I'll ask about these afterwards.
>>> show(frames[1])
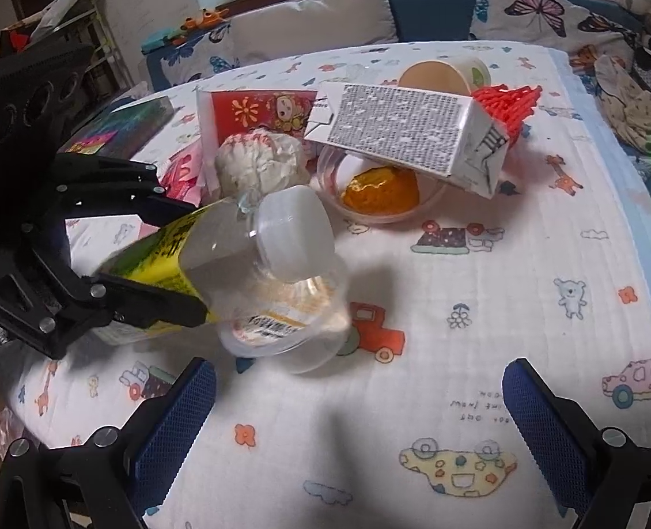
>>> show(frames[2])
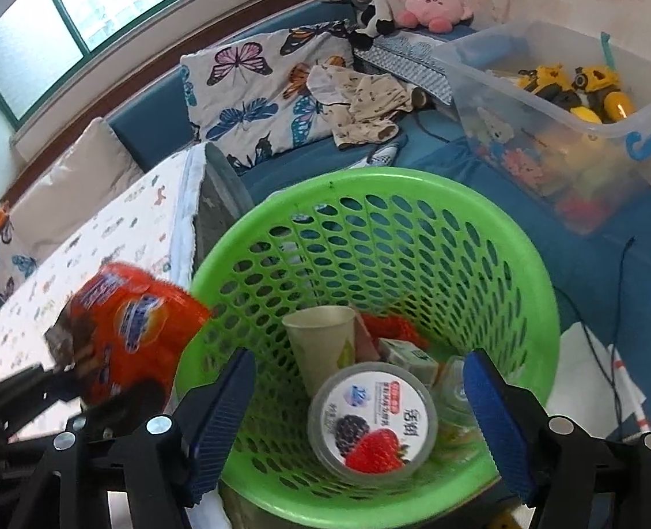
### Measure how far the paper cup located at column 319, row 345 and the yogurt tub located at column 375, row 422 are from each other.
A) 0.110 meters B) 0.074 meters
A

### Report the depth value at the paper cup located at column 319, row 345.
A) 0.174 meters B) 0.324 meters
B

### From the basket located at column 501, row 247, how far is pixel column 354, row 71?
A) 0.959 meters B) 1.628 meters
A

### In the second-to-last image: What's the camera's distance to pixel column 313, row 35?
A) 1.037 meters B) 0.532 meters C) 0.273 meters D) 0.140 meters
A

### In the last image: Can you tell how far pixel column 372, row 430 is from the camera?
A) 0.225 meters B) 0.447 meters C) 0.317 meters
A

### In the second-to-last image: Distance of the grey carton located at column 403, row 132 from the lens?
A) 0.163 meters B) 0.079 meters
A

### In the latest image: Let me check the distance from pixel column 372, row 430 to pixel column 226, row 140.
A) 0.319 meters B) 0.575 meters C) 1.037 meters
C

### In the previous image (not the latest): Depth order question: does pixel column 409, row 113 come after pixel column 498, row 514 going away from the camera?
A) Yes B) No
A

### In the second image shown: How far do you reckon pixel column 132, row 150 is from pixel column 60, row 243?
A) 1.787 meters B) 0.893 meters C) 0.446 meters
C

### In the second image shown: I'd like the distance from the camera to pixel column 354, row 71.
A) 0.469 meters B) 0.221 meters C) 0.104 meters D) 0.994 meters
D

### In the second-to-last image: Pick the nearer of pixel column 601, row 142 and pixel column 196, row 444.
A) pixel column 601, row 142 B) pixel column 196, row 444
B

